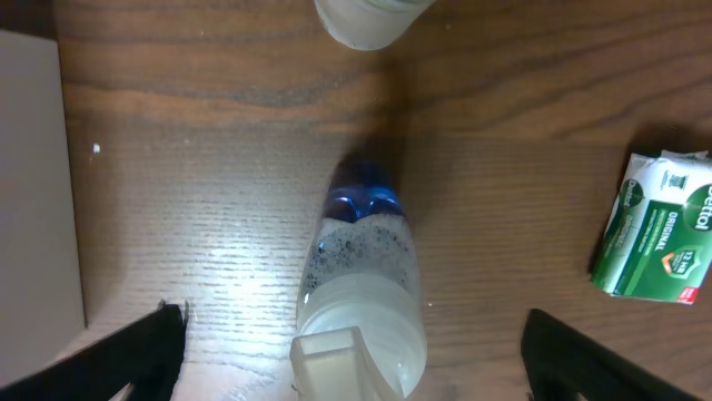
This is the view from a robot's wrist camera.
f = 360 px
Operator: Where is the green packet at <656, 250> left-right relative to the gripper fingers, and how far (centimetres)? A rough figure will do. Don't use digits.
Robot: Seventeen centimetres right.
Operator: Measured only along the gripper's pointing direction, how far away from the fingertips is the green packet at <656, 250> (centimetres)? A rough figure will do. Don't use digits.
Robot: Ten centimetres.
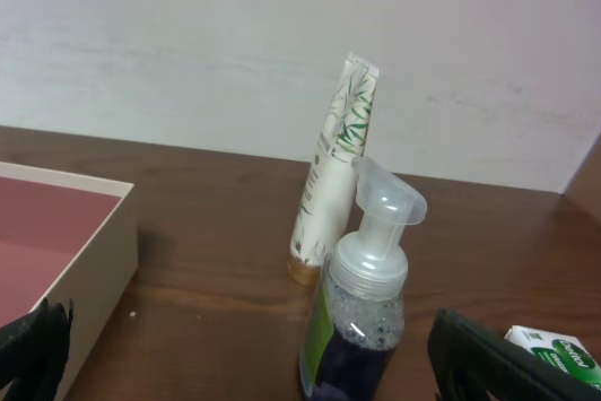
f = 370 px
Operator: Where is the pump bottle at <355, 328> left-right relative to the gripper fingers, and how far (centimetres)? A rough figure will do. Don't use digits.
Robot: Six centimetres right.
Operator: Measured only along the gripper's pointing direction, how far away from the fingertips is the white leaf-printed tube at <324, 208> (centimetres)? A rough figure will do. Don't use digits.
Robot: Twenty-one centimetres.
